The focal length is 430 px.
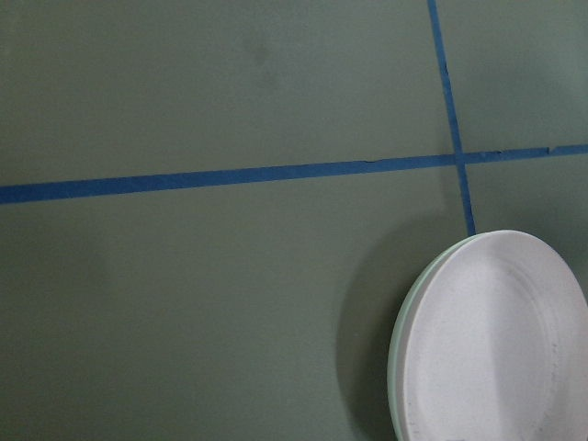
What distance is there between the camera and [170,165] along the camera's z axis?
0.277 meters

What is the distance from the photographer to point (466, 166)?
382 mm

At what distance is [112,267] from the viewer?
10.15 inches

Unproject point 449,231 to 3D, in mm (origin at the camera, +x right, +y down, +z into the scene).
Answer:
(134, 8, 368)

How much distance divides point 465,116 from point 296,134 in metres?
0.172

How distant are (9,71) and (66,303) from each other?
0.138 m

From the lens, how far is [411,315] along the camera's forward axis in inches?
11.82

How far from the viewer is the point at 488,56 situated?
0.407 meters

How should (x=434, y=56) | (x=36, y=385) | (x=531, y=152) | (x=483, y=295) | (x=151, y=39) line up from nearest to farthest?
(x=36, y=385) → (x=151, y=39) → (x=483, y=295) → (x=434, y=56) → (x=531, y=152)

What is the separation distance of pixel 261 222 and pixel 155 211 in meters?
0.071

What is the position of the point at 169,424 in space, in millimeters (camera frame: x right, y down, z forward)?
(-77, 125, 264)

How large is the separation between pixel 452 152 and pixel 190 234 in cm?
24.0

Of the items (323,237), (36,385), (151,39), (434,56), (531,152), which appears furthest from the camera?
(531,152)

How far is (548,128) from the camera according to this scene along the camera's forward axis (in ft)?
1.420

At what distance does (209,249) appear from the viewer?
282 mm

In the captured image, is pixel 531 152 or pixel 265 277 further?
pixel 531 152

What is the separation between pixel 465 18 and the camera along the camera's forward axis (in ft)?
1.308

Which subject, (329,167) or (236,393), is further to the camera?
(329,167)

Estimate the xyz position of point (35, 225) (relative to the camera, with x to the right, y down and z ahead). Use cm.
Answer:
(-14.8, 0.2, 24.3)

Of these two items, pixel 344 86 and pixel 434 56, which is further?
pixel 434 56

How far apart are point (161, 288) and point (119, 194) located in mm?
64

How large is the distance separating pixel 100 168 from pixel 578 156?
46.1 centimetres

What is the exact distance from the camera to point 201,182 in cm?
28.3
